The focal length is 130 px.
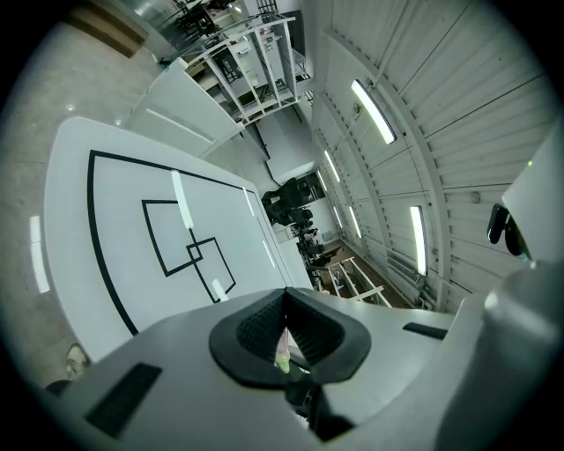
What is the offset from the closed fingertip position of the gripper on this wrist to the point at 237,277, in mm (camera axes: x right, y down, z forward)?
(-91, 46, 116)

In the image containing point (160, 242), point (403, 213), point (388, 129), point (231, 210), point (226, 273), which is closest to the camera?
point (160, 242)

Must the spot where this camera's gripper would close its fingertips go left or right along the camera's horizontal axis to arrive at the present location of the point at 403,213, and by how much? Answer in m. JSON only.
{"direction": "right", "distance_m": 2.357}

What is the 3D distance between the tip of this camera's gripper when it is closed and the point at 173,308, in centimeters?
12.6

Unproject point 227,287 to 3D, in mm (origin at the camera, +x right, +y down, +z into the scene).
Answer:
(-88, 102, 192)

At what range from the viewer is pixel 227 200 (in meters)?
0.294

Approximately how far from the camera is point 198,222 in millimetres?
185

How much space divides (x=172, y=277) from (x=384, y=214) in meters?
3.711

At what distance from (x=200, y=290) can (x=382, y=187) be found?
339.2 cm

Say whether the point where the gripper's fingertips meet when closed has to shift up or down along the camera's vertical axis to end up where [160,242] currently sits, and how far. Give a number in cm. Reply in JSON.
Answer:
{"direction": "up", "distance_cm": 3.2}

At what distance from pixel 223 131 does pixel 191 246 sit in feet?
1.414

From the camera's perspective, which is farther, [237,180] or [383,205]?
[383,205]

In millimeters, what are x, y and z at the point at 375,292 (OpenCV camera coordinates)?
(1884, 1408, 2204)

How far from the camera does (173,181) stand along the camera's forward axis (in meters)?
0.155

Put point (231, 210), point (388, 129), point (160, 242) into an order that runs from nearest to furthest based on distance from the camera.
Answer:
point (160, 242) < point (231, 210) < point (388, 129)

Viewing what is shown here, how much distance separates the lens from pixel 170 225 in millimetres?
136

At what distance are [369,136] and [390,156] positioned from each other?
2.139ft

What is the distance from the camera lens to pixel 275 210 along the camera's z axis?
1979 millimetres

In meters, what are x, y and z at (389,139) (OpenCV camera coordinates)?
(1.456, -1.149, 1.341)

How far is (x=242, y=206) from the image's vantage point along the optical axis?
14.42 inches

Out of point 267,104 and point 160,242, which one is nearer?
point 160,242

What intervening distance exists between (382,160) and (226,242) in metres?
3.065

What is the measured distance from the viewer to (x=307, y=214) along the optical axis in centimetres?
306.7

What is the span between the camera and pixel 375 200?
9.244 feet

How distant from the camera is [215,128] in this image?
1.157ft

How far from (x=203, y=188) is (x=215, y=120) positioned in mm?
276

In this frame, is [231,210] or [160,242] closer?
[160,242]
